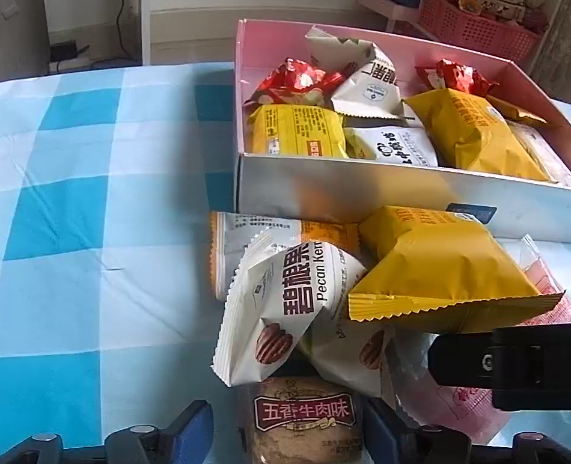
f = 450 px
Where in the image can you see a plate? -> No plate in this image
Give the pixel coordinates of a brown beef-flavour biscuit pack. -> (303, 427)
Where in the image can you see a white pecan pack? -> (285, 306)
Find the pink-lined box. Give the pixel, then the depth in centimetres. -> (411, 192), 22 cm
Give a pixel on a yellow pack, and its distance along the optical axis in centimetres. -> (441, 270), 14 cm
